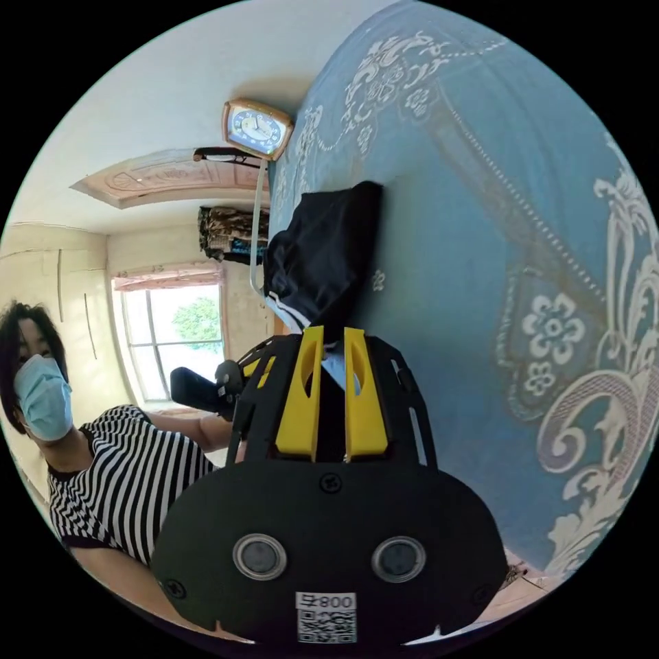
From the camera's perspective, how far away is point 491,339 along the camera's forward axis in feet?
0.354

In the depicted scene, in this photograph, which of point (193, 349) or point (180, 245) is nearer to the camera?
point (180, 245)

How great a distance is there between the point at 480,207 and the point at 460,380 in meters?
0.138

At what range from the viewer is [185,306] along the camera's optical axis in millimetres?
3000

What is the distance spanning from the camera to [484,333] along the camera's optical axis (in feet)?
0.369

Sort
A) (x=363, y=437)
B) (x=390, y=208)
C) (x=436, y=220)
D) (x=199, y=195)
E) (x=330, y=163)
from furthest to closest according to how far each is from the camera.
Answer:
(x=199, y=195)
(x=330, y=163)
(x=390, y=208)
(x=436, y=220)
(x=363, y=437)

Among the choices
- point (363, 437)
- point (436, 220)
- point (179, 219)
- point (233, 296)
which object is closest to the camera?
point (363, 437)

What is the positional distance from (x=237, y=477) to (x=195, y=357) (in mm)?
4365

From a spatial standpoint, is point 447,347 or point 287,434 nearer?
point 287,434

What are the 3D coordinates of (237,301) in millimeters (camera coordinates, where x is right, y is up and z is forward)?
(-1659, 608, 3274)

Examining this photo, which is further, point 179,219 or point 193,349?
point 193,349

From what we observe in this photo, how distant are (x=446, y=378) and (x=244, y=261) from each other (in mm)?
3195

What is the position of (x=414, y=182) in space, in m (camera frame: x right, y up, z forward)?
(0.091, 0.160, 0.153)

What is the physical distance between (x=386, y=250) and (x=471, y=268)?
110 mm

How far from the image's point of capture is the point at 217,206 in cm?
194.3

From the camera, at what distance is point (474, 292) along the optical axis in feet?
0.389

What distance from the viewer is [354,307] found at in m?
0.270

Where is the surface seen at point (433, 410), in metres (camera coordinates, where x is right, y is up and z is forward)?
(0.097, -0.070, 0.154)

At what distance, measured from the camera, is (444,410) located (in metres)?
0.144

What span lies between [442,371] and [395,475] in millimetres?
131

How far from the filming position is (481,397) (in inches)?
4.44

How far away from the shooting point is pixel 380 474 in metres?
0.045

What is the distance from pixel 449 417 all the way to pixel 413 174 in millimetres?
245
